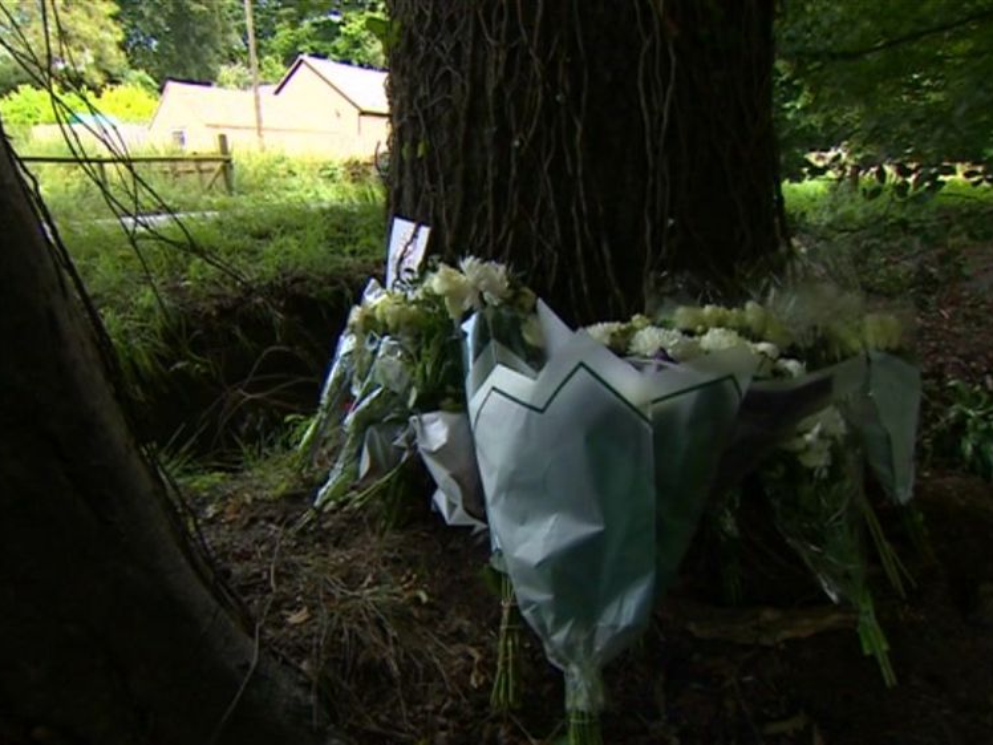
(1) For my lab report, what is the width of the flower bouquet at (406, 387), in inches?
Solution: Around 9.3 inches across.
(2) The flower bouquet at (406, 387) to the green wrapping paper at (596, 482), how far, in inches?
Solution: Estimated: 18.5 inches.
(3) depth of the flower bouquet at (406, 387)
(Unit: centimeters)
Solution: Estimated at 143.5 centimeters.
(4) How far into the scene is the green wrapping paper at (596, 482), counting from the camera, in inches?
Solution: Its depth is about 41.8 inches.
